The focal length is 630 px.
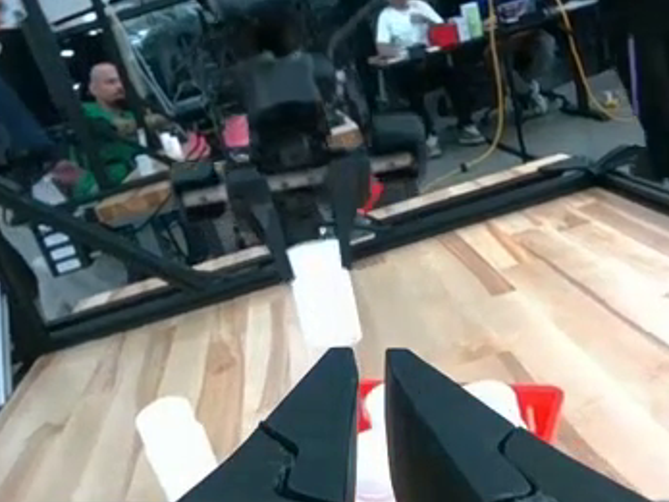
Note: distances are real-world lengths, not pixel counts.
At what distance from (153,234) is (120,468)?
4.439 feet

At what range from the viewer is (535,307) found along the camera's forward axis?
1.782ft

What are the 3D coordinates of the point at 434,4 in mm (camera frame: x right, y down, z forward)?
(717, -1758, 4573)

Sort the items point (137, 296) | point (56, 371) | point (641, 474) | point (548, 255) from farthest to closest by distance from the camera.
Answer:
point (137, 296) → point (56, 371) → point (548, 255) → point (641, 474)

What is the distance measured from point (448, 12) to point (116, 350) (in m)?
4.414

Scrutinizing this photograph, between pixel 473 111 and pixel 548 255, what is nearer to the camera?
pixel 548 255

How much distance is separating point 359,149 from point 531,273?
0.815 ft

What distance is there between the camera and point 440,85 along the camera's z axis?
480.2cm

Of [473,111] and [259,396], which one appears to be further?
[473,111]

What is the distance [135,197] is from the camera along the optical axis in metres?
1.763

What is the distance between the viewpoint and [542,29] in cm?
482.7

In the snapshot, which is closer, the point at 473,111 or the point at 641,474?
the point at 641,474

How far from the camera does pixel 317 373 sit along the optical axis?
0.093m

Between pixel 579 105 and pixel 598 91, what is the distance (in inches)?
7.55

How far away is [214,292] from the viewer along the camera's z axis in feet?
2.548

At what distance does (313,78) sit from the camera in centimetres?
42.0

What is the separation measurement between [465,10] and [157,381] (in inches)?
171.84

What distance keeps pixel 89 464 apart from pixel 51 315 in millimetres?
379

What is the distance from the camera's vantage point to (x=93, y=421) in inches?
22.37

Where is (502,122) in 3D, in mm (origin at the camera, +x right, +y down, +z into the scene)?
(1313, -1001, 4987)

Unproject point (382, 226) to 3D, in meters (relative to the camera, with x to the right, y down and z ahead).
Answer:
(0.061, -0.030, 0.811)

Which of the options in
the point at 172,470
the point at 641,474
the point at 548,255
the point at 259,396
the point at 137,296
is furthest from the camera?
the point at 137,296

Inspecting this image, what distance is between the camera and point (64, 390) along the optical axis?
65.2 cm
